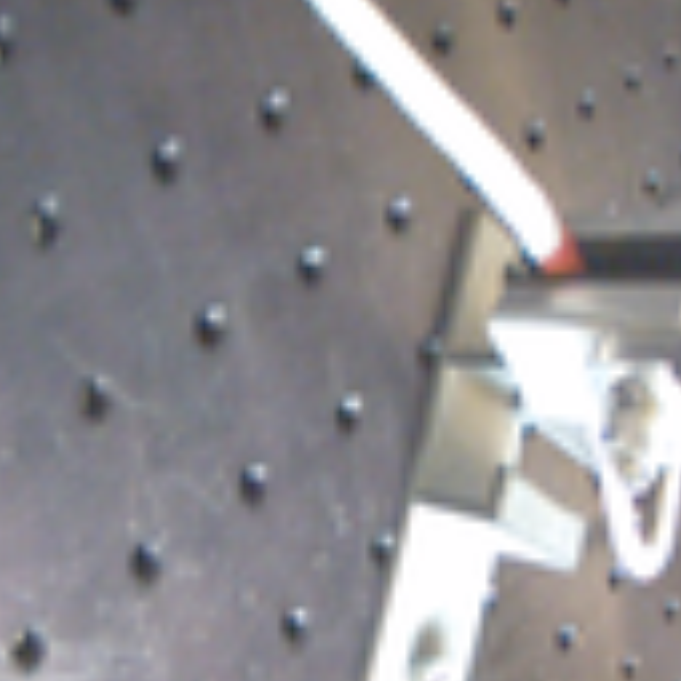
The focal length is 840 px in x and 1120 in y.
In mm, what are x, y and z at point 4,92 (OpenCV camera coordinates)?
(-57, -31, 132)

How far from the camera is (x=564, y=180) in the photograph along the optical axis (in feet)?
0.715

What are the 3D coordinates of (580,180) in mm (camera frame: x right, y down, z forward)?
(66, -33, 222)

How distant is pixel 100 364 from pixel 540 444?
11.8 centimetres

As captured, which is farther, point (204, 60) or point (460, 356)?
point (460, 356)

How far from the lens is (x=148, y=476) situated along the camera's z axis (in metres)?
0.149

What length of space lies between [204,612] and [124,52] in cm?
8.0

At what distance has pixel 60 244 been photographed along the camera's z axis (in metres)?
0.139

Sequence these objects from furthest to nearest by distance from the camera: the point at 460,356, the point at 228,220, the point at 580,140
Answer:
the point at 580,140
the point at 460,356
the point at 228,220

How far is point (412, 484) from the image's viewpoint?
18.5 centimetres

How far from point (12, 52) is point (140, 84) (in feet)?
0.079

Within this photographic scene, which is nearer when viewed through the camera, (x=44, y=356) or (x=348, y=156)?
(x=44, y=356)

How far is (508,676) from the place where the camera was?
20.6 cm

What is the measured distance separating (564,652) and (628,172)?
0.347 feet

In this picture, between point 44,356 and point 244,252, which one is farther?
point 244,252

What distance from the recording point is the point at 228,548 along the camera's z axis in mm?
159

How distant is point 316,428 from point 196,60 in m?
0.060

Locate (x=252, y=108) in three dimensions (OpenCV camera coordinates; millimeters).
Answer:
(-17, -34, 161)

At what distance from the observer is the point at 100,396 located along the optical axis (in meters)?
0.145

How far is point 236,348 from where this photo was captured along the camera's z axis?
15.9cm

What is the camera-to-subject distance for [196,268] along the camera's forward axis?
0.155 meters

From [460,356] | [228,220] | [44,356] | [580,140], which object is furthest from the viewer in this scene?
[580,140]

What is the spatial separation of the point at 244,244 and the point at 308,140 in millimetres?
22
